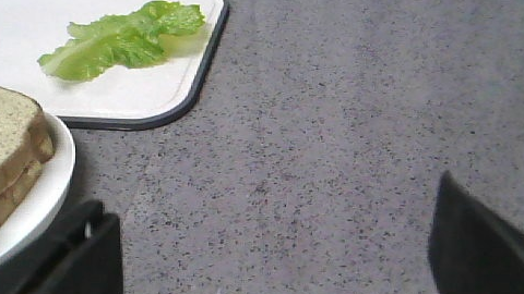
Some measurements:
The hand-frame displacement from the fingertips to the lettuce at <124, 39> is 13.1 centimeters left, 6.0 centimeters down and 37.7 centimeters forward.
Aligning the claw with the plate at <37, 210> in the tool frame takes 14.6 centimeters left and 12.2 centimeters down.
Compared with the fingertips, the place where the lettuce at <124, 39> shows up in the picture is higher.
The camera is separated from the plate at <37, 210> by 34.2 centimeters.
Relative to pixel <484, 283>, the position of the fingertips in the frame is higher.
